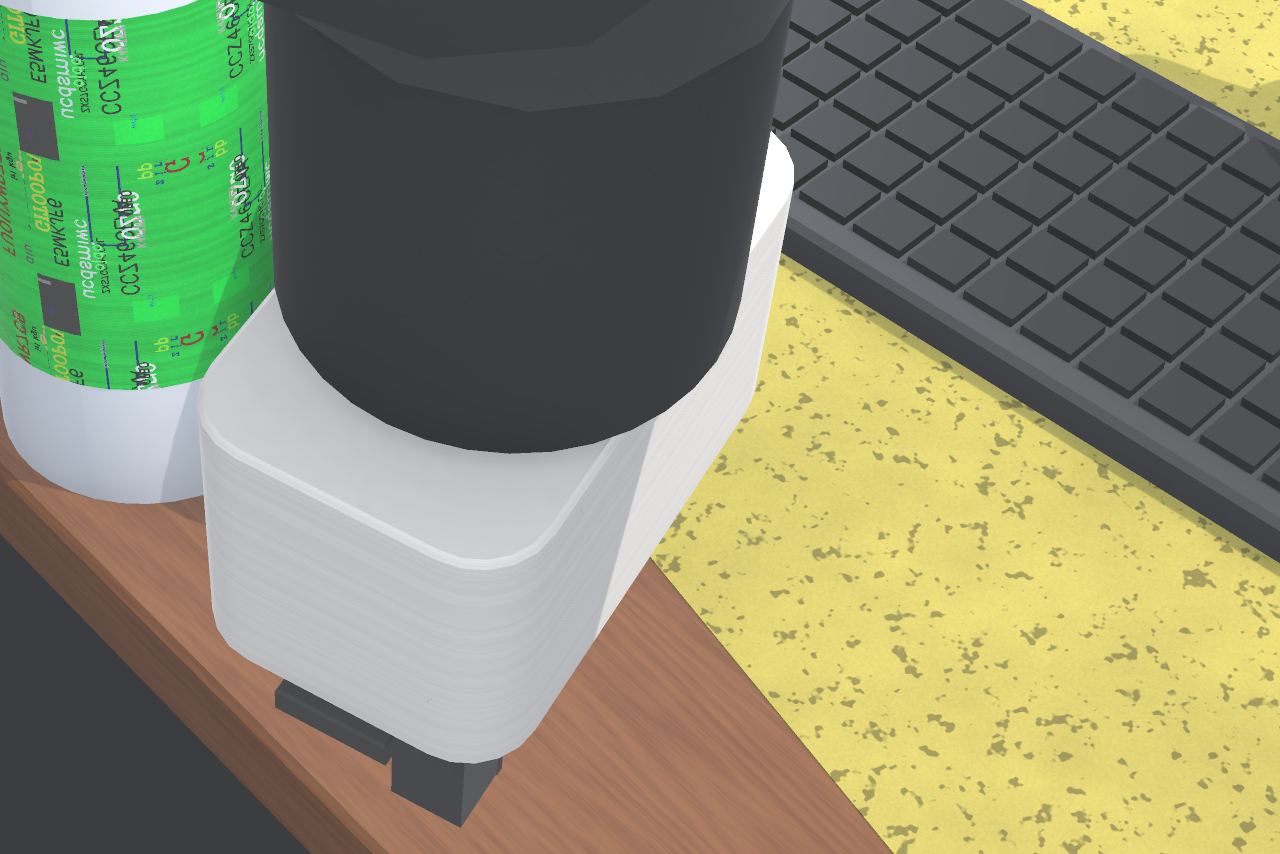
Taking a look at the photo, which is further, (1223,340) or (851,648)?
(1223,340)

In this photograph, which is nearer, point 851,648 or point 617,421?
point 617,421

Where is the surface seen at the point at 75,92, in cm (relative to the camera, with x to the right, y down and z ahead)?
(-12.2, -7.3, 61.3)

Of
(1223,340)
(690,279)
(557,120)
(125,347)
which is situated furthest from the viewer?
(1223,340)

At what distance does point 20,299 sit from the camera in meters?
0.67

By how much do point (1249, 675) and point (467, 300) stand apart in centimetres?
35.7

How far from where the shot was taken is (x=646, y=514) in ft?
1.49

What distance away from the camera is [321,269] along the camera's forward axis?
0.39 meters

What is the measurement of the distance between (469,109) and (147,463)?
0.36 metres

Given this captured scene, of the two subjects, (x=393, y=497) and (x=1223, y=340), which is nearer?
(x=393, y=497)

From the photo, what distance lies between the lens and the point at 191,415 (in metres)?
0.69

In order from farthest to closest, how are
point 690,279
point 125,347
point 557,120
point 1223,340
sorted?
1. point 1223,340
2. point 125,347
3. point 690,279
4. point 557,120

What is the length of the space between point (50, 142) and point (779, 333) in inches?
8.63

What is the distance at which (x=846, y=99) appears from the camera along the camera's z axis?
805mm

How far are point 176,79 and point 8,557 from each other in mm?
445

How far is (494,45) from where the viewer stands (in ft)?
0.99

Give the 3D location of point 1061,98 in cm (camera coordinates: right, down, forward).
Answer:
(12.1, -9.4, 81.1)

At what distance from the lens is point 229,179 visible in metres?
0.65

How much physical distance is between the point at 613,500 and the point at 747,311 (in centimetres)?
4.6

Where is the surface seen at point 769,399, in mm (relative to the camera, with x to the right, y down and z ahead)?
(34, -7, 742)

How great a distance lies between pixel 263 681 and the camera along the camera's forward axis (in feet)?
2.19

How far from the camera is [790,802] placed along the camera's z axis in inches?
25.59

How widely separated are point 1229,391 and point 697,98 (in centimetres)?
40.0
